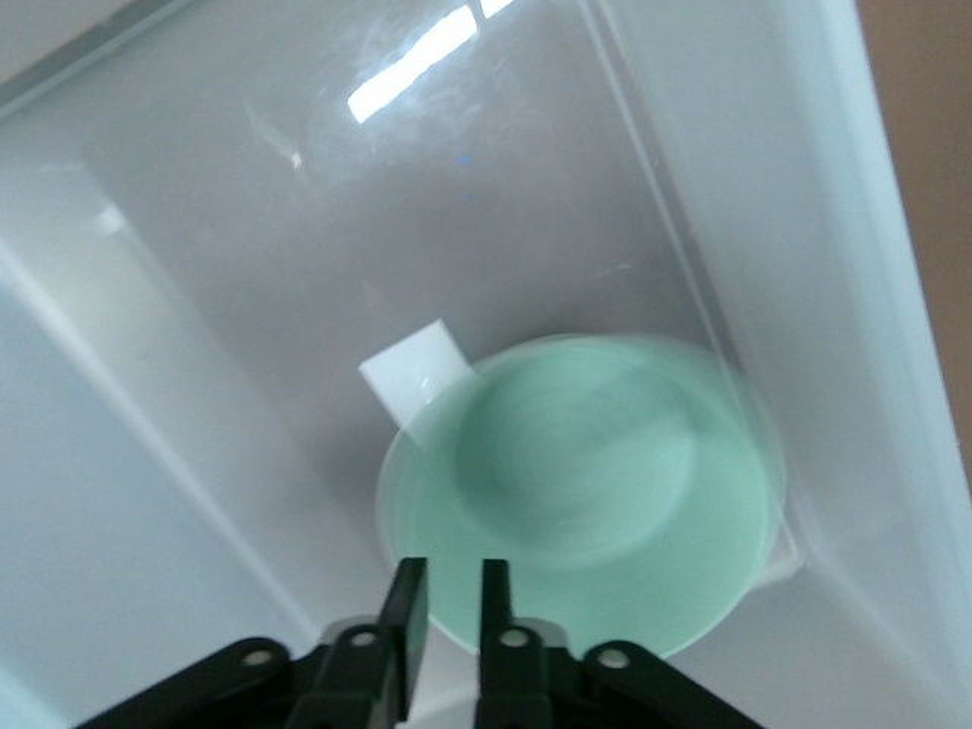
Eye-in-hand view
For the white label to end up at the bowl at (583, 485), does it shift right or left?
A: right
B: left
A
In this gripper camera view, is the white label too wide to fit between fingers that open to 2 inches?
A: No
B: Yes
A
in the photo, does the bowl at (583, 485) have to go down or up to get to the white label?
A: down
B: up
B
